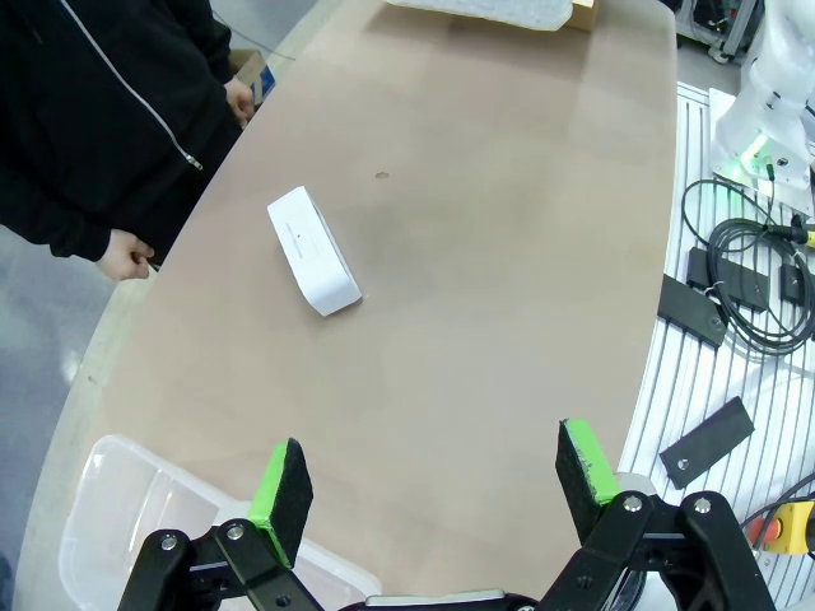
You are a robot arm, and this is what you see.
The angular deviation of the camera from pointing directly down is 22 degrees.
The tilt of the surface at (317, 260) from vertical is 88 degrees.
